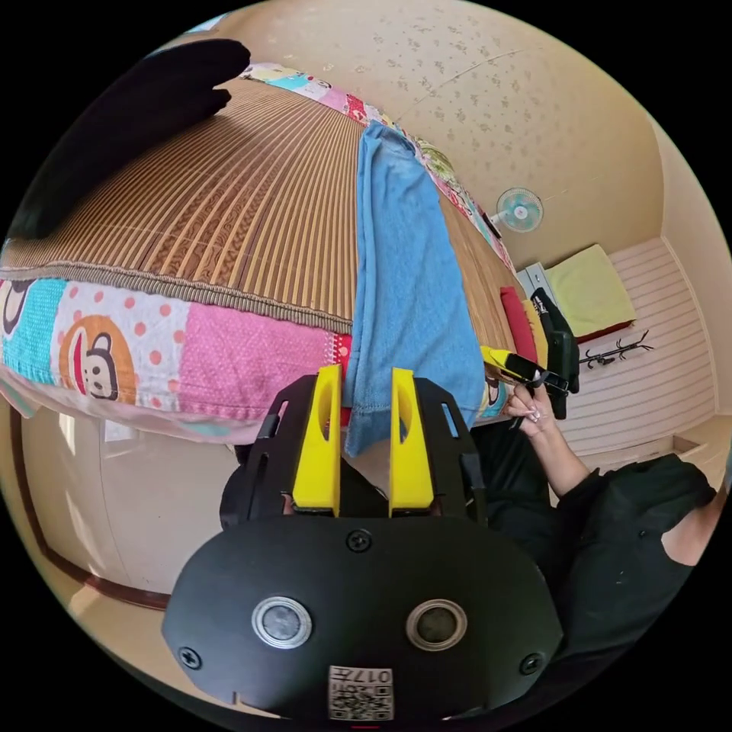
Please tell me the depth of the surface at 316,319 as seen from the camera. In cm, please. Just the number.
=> 18.3
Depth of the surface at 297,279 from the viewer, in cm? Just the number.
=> 18.1
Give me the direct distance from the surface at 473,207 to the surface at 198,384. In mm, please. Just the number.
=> 1779
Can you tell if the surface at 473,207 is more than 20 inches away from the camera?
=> yes
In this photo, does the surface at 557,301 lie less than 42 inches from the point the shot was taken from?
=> no
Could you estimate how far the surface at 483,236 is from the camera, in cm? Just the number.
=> 97.1
